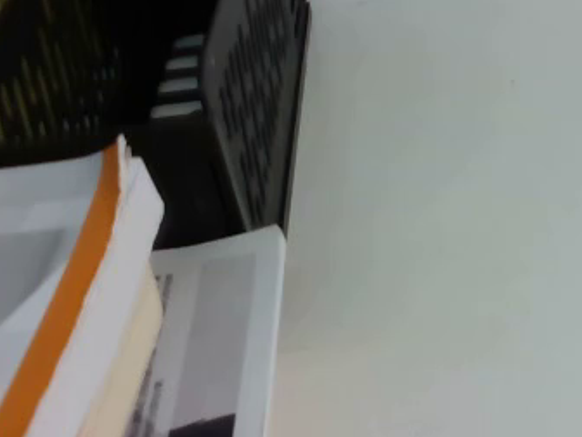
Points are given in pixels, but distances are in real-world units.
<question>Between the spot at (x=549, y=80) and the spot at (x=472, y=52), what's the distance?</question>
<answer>roughly 4.9cm</answer>
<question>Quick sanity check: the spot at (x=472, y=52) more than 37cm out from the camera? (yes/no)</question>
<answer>yes</answer>
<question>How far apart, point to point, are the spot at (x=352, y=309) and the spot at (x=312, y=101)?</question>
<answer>The distance is about 15.3cm.</answer>
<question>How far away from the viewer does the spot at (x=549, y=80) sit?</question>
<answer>I'd say 48.7cm.</answer>
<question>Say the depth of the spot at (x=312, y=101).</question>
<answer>Its depth is about 51.3cm.</answer>
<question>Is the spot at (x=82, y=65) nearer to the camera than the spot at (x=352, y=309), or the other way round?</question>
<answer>That's the spot at (x=352, y=309).</answer>
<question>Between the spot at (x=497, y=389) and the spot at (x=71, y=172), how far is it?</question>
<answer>Roughly 15.7cm in a straight line.</answer>
